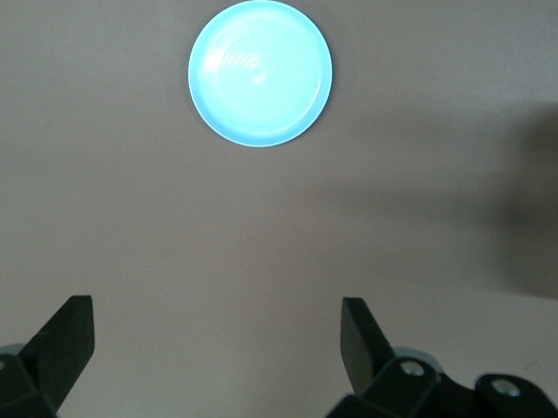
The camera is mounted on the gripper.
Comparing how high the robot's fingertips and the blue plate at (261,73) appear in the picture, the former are lower.
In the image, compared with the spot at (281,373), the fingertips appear higher.
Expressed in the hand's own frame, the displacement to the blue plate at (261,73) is 33 mm to the right, 144 mm up and 399 mm forward.
